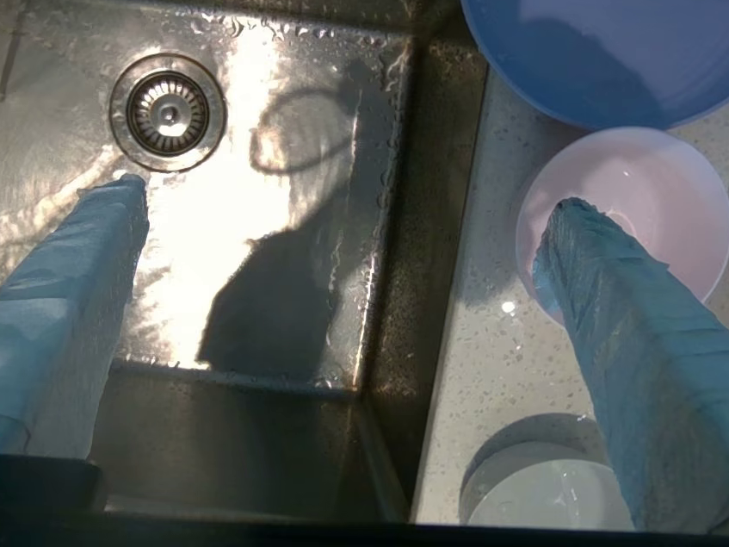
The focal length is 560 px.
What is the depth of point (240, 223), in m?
0.572
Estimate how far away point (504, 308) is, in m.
0.355
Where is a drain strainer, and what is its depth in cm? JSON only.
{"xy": [167, 110], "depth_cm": 56.5}
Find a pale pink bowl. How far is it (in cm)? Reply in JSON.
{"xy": [630, 169], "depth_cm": 33.3}
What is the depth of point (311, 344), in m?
0.580
